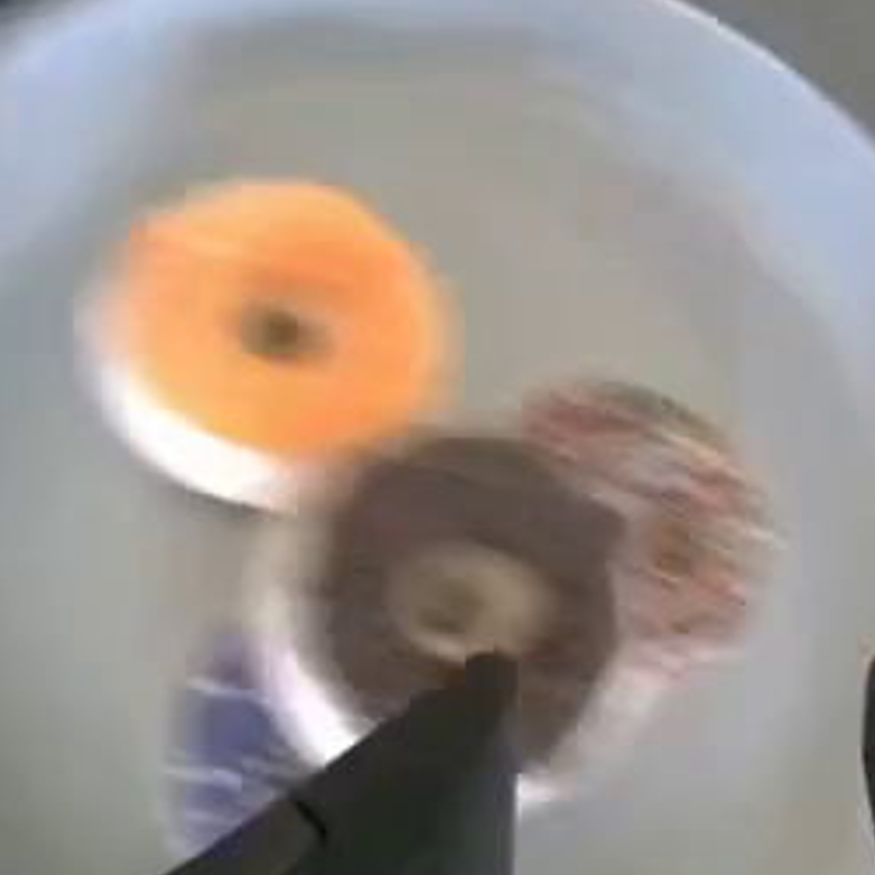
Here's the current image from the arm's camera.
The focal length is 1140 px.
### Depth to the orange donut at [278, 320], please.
15.8 cm

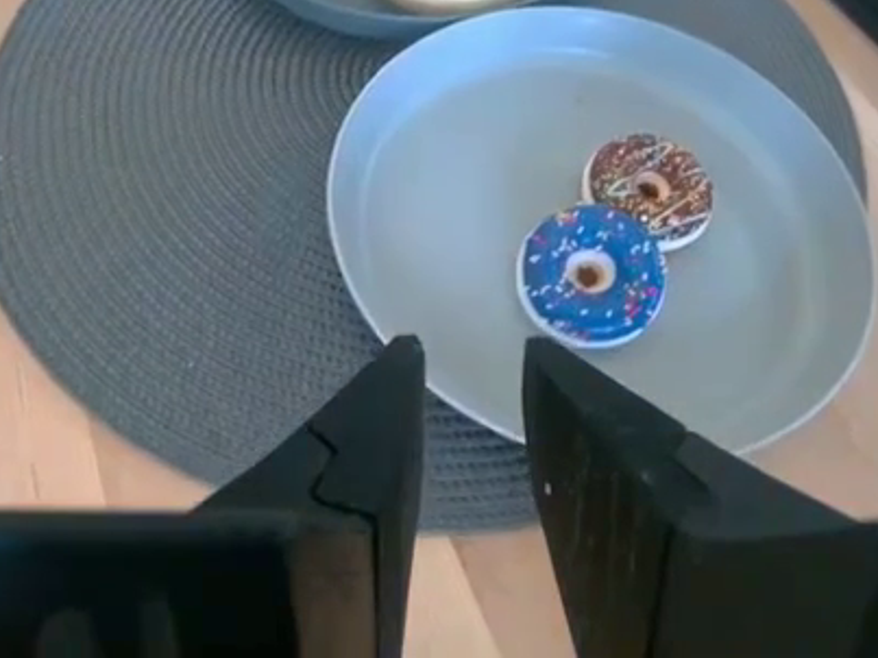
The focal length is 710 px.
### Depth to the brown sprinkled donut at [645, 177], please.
26.6 cm

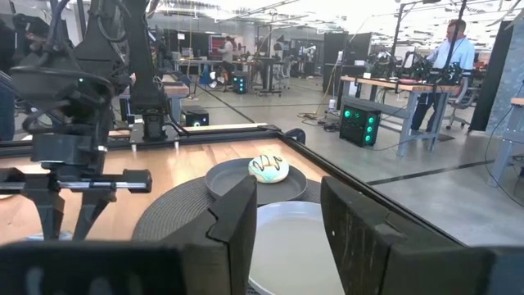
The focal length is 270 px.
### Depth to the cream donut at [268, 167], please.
53.2 cm

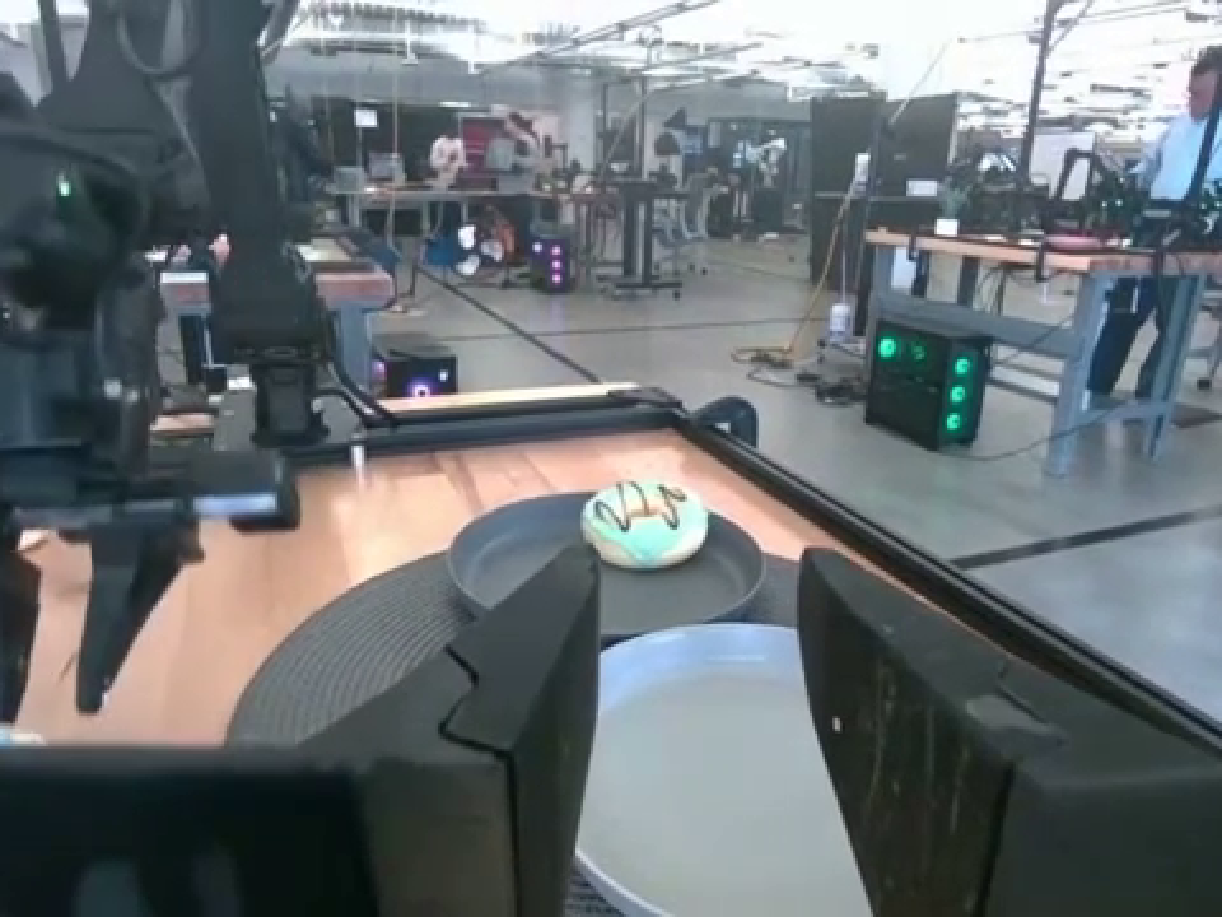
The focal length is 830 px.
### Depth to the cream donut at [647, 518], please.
53.2 cm

